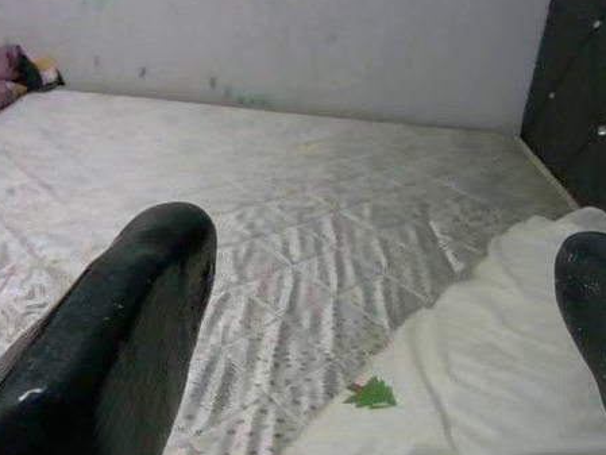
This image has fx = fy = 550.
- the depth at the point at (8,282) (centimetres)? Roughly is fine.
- About 78 centimetres.
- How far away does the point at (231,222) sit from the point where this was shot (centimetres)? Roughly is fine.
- Maybe 95 centimetres.
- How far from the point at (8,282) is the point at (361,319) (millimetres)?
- Roughly 476 millimetres.
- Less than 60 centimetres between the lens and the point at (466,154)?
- no
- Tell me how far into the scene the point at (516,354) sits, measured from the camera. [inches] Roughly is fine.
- Roughly 19 inches from the viewpoint.
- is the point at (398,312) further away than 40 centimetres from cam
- yes
